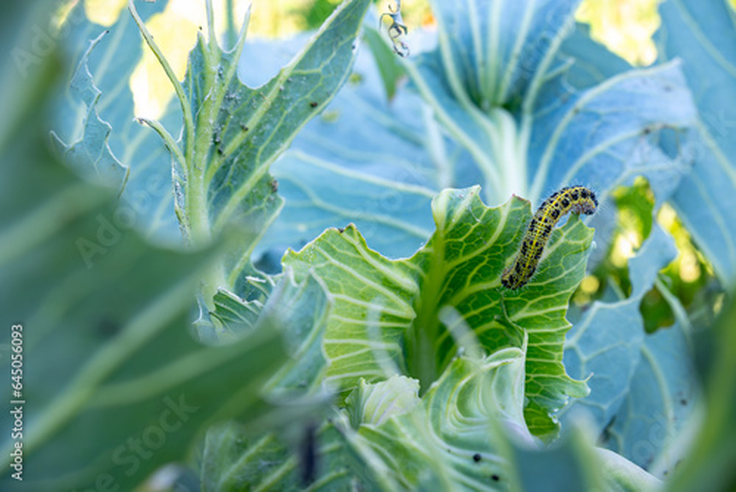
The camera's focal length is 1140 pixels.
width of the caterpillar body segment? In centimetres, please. 0.6
